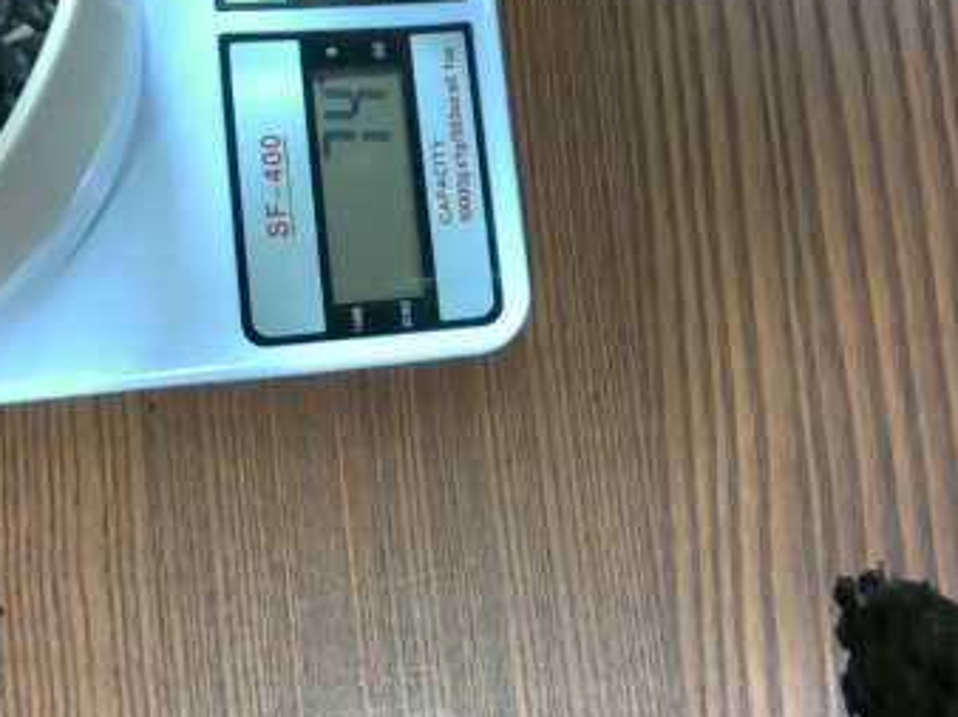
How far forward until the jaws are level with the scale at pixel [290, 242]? 11.2 cm
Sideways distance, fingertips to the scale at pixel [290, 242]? 3.2 cm left
